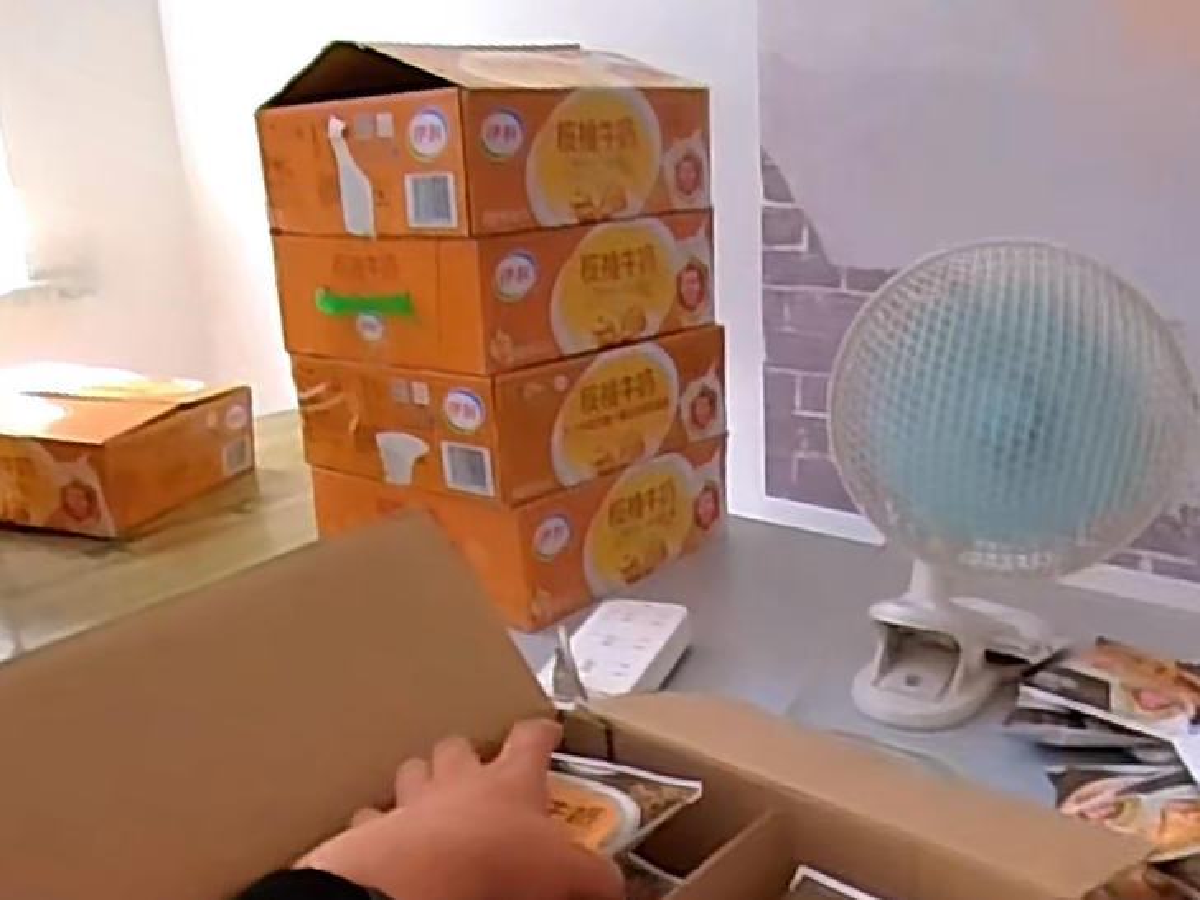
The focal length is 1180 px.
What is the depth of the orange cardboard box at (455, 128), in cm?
104.4
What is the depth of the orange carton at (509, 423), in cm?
112.0
